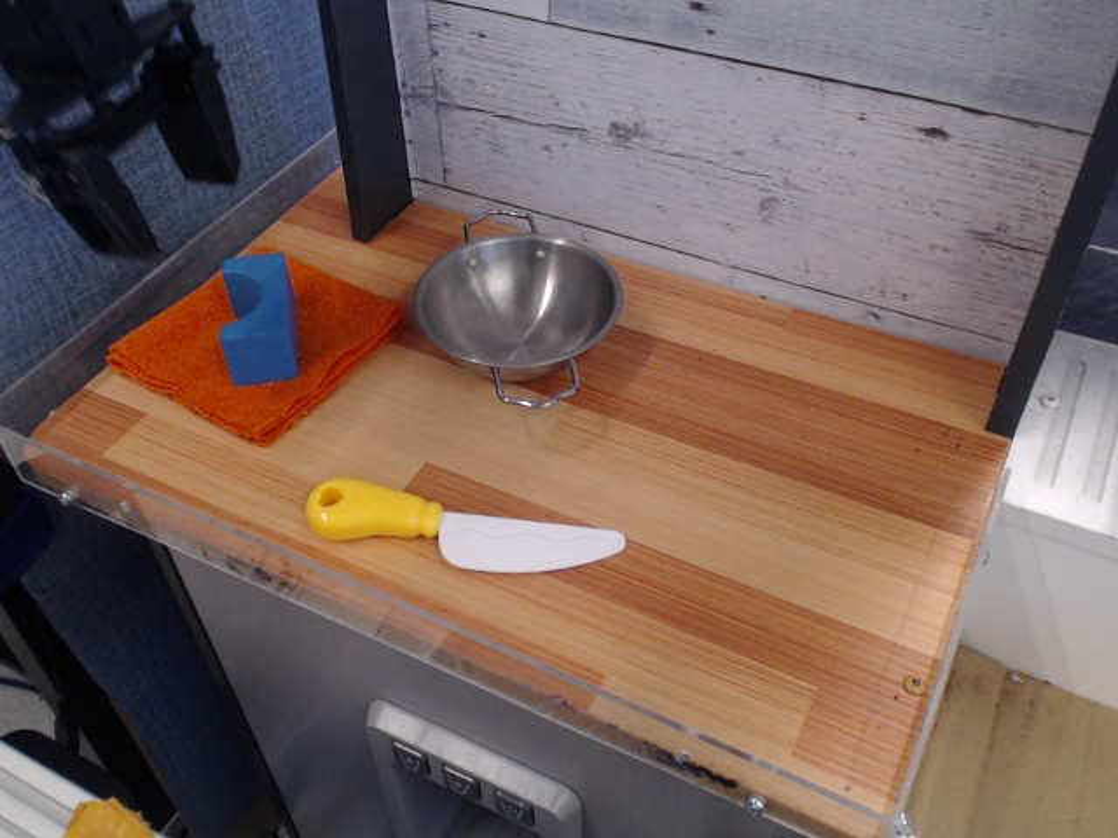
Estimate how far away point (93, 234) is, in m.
0.409
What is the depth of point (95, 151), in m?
0.376
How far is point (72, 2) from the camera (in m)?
0.362
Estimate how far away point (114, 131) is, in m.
0.394
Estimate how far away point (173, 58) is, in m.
0.413
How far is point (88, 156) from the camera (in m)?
0.374
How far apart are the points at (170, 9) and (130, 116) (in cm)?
5.1
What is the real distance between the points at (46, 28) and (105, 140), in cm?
4.2
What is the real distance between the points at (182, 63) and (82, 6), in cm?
5.1
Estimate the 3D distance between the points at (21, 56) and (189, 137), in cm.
6.9
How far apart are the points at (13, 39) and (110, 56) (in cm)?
3.4
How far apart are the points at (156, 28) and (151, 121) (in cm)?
3.4
